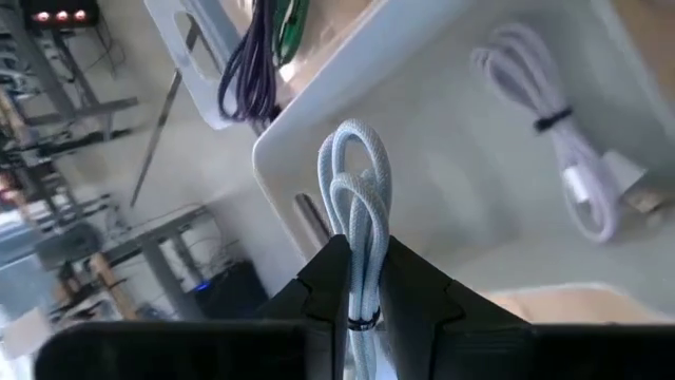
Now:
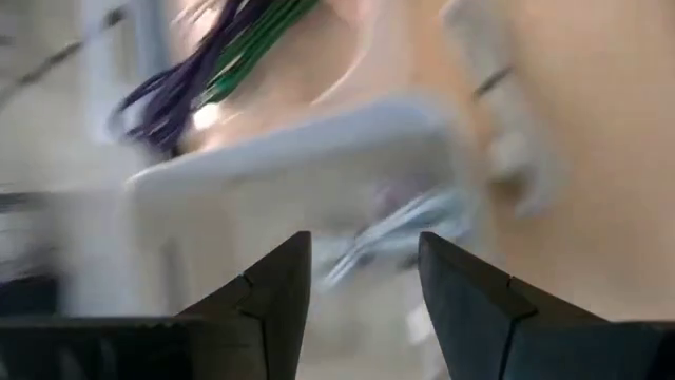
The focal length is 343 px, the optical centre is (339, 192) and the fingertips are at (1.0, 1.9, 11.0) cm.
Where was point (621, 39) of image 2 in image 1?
out of view
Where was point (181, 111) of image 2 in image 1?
[265, 75]
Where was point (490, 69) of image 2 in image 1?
out of view
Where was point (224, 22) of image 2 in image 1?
out of view
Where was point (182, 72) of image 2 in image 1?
[251, 40]
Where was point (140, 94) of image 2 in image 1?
[228, 79]
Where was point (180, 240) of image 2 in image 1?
[307, 190]
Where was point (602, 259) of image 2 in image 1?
out of view
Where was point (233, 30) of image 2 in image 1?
out of view
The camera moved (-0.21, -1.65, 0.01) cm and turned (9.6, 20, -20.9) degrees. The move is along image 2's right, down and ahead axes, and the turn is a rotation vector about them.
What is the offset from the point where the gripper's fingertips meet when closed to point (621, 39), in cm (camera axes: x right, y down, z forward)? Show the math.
Match in image 1: out of view, so can't triangulate
Depth ≈ 15.2 cm
Right of the camera ≈ 12.7 cm
Down from the camera ≈ -6.9 cm
From the fingertips = (right, down, depth) − fingertips = (12.7, -6.9, 15.2) − (1.0, 1.9, 11.0) = (11.7, -8.8, 4.2) cm
Between the fingers? no
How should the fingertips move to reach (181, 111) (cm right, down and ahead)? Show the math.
Match in image 1: (265, 75)
Lens distortion: small
With the camera's turn undone = (265, 75) rotated by (-9.6, -20, 20.9) degrees = (177, 83)
Shift in y = 83 − 111 = -28 px
Pixels from centre = 83 − 192 = -109 px
Depth = (focal length × move down − pixels from centre × move ahead) / shift = (343 × (-1.65) − (-109) × 0.01) / (-28) = (-565.95 − (-1.09)) / (-28) = -564.86 / (-28) = 20.2 cm
Right of the camera = (x − centre x) × depth / focal length = (181 − 339) × 20.2 / 343 = -9.3 cm
Down from the camera = (y − centre y) × depth / focal length = (111 − 192) × 20.2 / 343 = -4.8 cm
From the fingertips = (right, down, depth) − fingertips = (-9.3, -4.8, 20.2) − (1.0, 1.9, 11.0) = (-10.3, -6.7, 9.2) cm
Between the fingers? no
